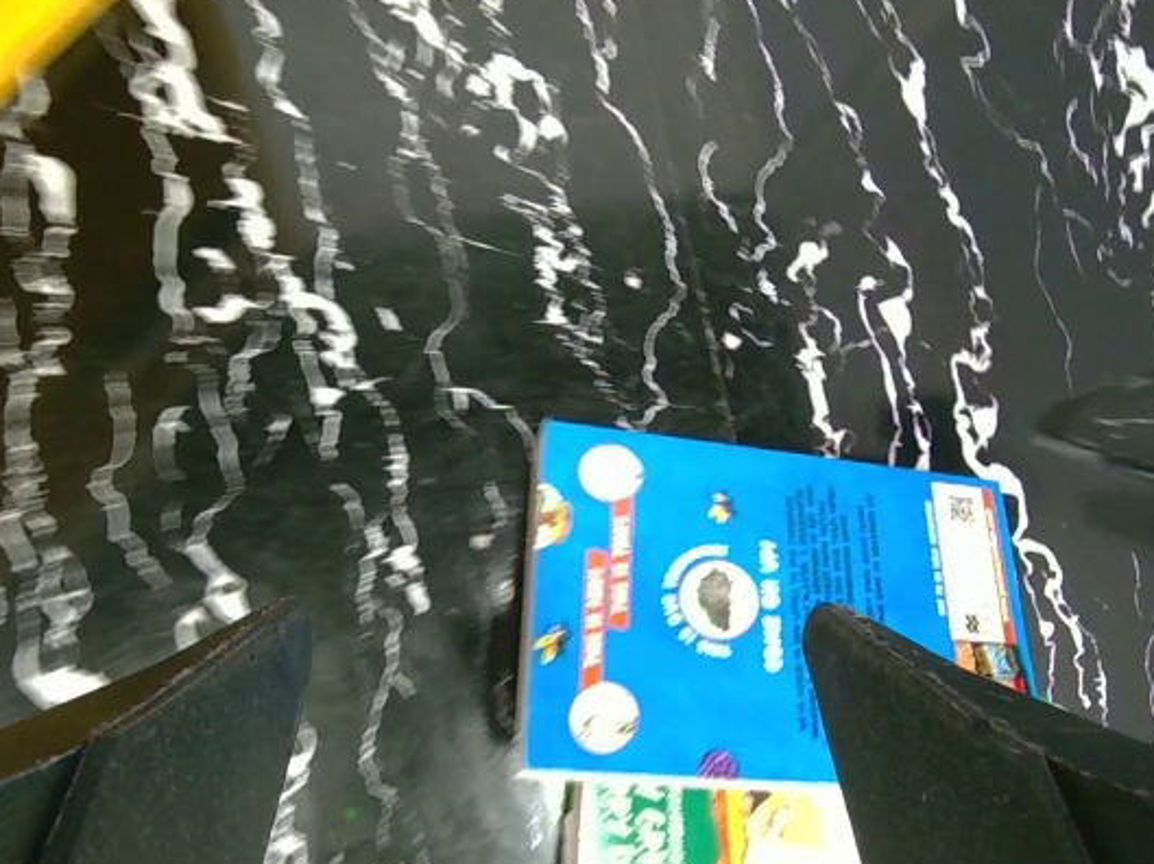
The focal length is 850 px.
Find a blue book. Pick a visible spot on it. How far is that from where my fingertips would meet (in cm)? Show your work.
Where the fingertips would meet: pixel (566, 629), depth ≈ 14.9 cm
Blue book: pixel (688, 555), depth ≈ 31.6 cm
Forward = object depth - fingertip depth = 31.6 - 14.9 = 16.7 cm
Right of the fingertips ≈ 4.3 cm
Down from the fingertips ≈ -0.6 cm
Distance = √(forward² + right² + down²) = √(16.7² + 4.3² + (-0.6)²) = 17.3 cm
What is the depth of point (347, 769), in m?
0.32
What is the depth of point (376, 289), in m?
0.34
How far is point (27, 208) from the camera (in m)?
0.31
